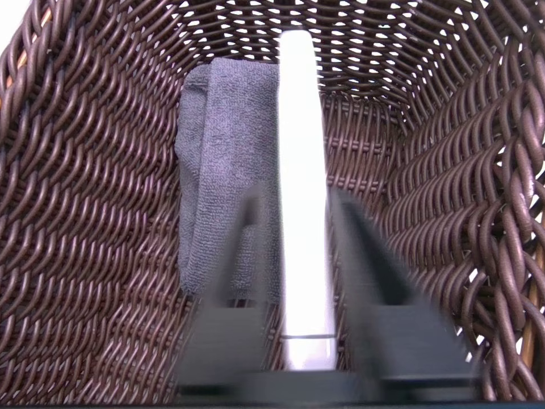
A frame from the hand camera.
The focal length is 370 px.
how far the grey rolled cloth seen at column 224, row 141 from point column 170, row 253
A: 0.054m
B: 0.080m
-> B
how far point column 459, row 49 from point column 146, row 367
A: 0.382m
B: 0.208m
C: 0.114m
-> B
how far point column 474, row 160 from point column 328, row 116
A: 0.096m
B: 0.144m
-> A
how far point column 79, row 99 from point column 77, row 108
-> 0.004m
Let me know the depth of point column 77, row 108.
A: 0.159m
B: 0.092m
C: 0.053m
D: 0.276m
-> A
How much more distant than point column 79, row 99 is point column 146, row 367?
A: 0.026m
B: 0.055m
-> A
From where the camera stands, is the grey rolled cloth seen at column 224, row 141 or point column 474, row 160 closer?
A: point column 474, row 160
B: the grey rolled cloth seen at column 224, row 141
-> A
